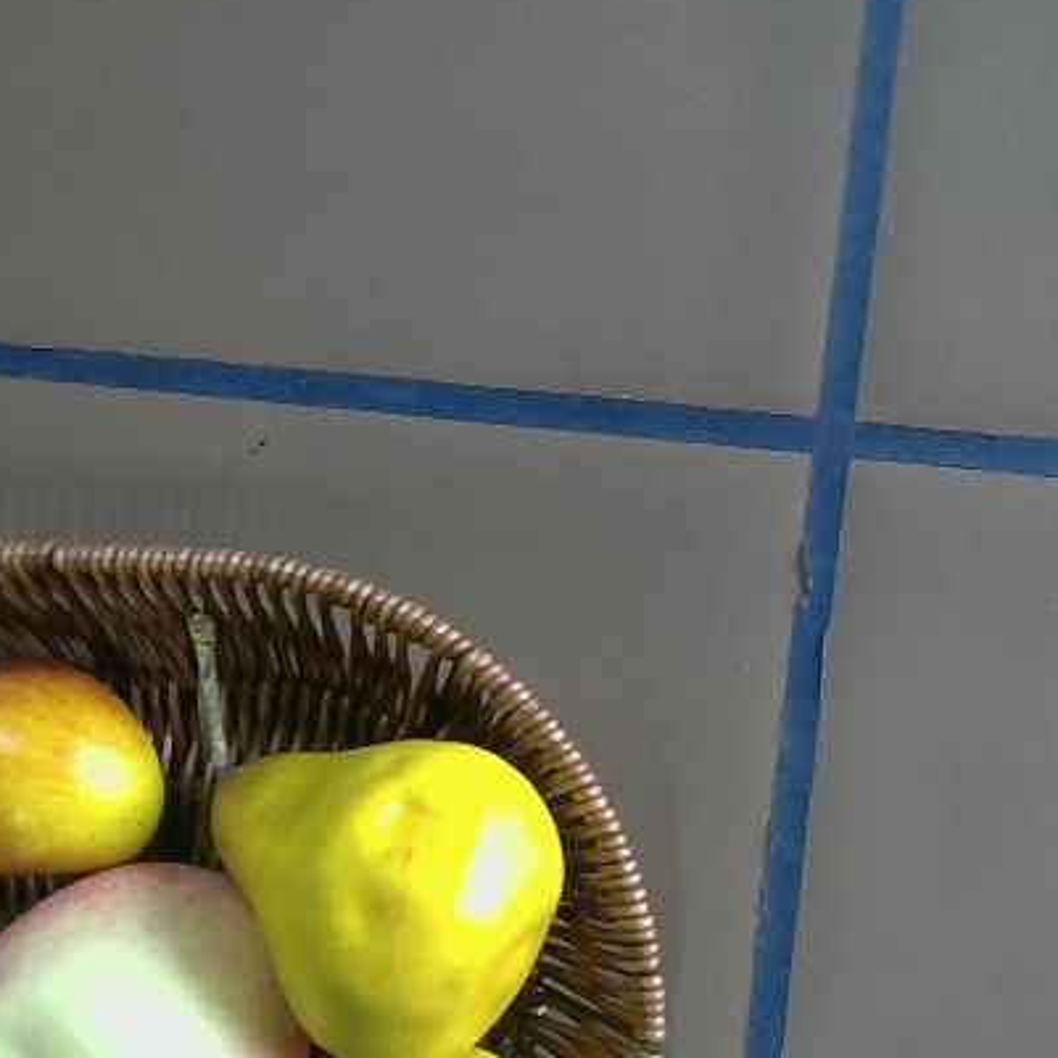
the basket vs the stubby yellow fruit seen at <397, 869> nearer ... the stubby yellow fruit
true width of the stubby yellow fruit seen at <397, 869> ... 2.7 inches
